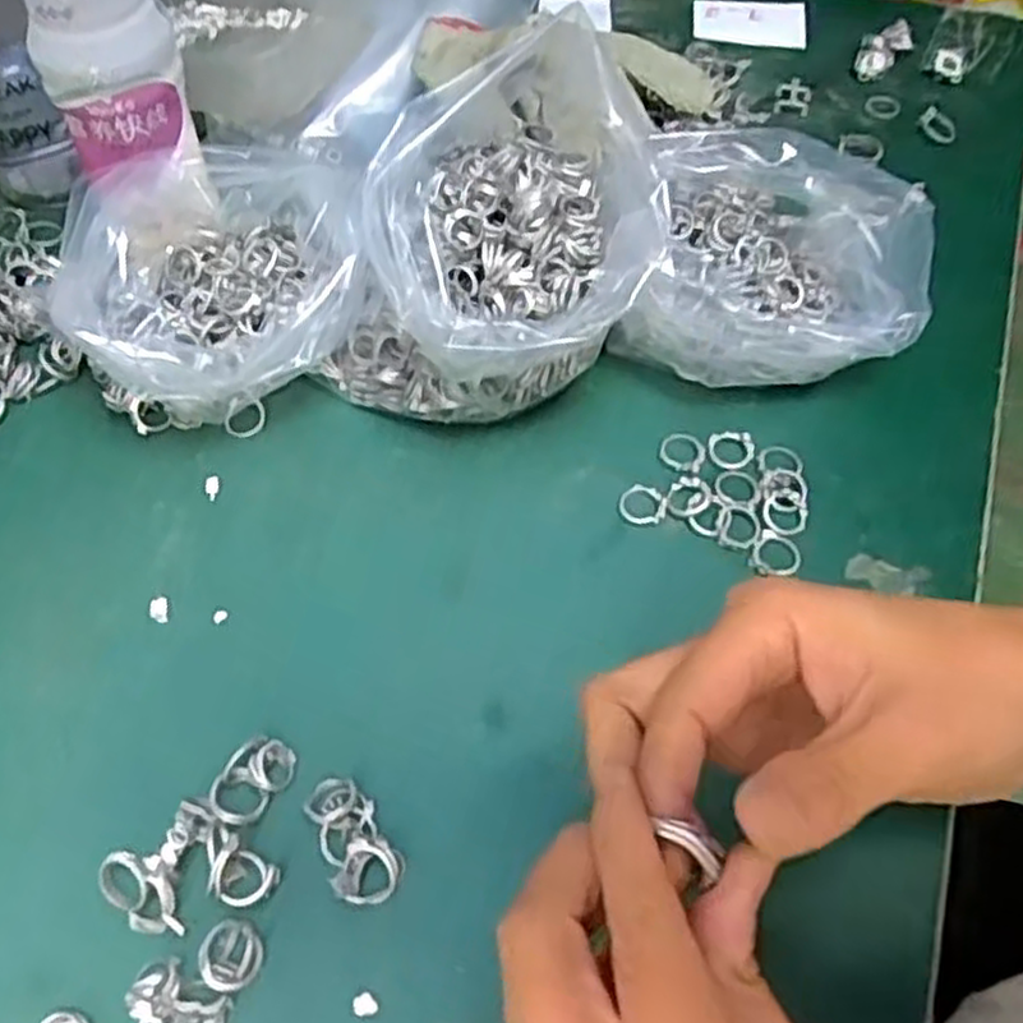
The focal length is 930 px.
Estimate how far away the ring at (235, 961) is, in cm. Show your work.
Opposite edges: (230, 919), (230, 994)
Actual span ≈ 2.6 cm
Apparent span = 994 - 919 = 75 px
Distance = focal length * actual span / apparent span = 930 * 2.6 / 75 = 32.2 cm
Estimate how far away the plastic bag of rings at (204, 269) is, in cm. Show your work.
Opposite edges: (49, 293), (361, 293)
Actual span ≈ 15.5 cm
Apparent span = 361 - 49 = 312 px
Distance = focal length * actual span / apparent span = 930 * 15.5 / 312 = 46.2 cm
